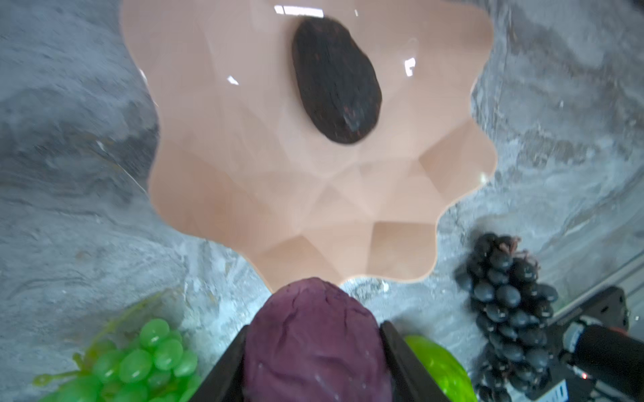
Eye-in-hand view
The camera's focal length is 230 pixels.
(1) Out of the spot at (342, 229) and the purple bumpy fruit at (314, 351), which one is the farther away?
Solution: the spot at (342, 229)
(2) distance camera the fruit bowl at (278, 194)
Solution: 18.6 cm
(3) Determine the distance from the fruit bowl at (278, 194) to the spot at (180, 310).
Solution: 12.6 cm
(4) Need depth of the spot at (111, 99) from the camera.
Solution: 17.2 cm
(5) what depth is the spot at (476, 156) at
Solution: 18.2 cm
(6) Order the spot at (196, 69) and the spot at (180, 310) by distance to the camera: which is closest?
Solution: the spot at (196, 69)
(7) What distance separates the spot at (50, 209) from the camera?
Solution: 16.8 cm
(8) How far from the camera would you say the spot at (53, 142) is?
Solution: 16.5 cm
